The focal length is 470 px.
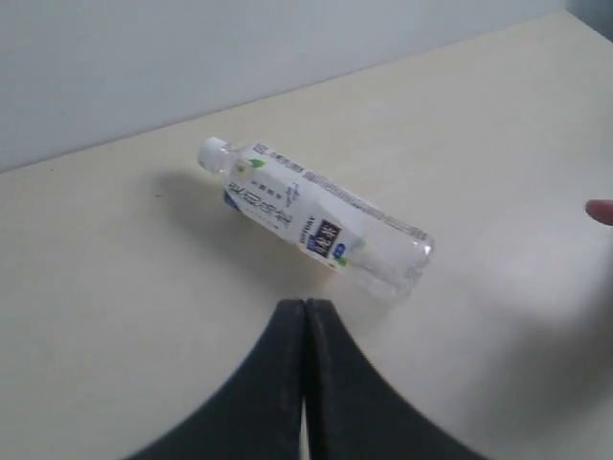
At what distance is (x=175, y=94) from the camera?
446 millimetres

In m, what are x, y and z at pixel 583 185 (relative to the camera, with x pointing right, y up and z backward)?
(0.310, 0.026, -0.529)

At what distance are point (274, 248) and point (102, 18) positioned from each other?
0.221 metres

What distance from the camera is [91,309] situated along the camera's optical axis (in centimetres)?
34.9

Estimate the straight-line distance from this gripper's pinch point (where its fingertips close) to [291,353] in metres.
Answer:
0.031

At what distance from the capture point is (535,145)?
21.90 inches

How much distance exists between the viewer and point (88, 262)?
37.1 centimetres

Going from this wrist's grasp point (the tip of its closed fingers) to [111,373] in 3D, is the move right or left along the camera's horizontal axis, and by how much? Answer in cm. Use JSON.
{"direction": "left", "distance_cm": 13.3}

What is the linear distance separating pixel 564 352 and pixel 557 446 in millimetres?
79

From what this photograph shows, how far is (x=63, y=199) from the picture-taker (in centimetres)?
40.0

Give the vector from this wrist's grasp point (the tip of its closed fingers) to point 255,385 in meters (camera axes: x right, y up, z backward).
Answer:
(-0.010, 0.003, 0.042)

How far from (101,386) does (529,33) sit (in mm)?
728

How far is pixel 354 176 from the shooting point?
18.72 inches

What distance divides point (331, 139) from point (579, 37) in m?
0.500

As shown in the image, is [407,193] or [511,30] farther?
[511,30]

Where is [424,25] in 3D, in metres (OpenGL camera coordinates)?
(0.149, 0.226, -0.586)

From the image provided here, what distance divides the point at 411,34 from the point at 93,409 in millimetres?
517

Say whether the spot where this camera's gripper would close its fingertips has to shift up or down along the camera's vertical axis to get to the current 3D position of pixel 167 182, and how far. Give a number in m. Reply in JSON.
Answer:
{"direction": "up", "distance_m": 0.055}

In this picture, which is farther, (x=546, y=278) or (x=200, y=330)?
(x=546, y=278)

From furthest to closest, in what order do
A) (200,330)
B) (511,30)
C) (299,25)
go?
1. (511,30)
2. (299,25)
3. (200,330)

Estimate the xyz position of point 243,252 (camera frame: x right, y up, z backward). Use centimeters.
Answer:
(-5.2, -3.7, -40.0)

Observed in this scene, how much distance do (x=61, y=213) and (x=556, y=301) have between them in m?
0.434

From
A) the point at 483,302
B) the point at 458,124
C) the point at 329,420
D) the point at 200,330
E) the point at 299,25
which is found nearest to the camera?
the point at 329,420

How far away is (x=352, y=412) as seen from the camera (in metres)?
0.070

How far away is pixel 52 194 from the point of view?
402mm

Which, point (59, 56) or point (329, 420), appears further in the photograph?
point (59, 56)

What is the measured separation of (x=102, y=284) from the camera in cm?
36.2
